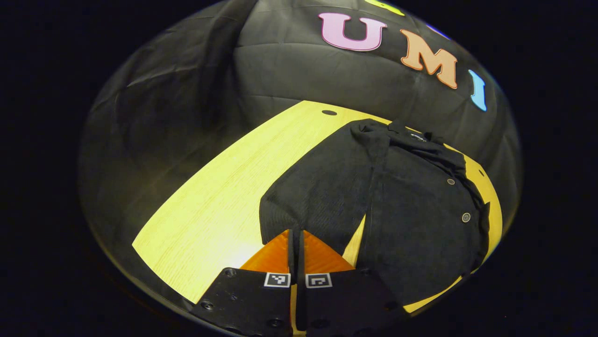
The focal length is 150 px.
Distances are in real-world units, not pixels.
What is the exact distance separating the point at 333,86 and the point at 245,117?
480mm

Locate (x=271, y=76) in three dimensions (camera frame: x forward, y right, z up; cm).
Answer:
(55.1, -12.9, 49.4)

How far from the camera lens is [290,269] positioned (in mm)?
73

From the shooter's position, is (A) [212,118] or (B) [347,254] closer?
(B) [347,254]

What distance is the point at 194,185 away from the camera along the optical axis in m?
0.169

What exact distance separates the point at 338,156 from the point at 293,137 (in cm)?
10.2

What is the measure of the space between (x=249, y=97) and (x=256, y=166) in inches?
24.49

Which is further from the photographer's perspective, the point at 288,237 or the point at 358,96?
the point at 358,96

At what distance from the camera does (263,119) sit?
71.2 cm

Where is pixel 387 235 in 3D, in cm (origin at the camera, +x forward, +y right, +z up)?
(13.0, 10.0, -8.3)

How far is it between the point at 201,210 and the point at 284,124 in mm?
277

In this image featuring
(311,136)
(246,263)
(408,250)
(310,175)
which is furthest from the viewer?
(311,136)

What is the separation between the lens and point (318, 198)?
0.562 feet

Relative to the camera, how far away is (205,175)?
185 millimetres

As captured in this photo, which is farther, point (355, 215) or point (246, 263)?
point (355, 215)

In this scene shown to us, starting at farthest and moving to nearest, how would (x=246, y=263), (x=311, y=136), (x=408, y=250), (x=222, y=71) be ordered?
(x=222, y=71) > (x=311, y=136) > (x=408, y=250) > (x=246, y=263)

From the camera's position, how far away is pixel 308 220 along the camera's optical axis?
14.7cm

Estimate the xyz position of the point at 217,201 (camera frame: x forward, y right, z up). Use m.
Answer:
(0.154, -0.097, -0.043)

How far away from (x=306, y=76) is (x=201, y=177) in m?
0.616

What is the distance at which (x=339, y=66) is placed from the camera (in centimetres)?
46.5

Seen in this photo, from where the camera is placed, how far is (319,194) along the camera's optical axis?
17.6 centimetres

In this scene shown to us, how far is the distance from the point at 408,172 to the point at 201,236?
0.328m

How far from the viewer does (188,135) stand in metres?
0.431
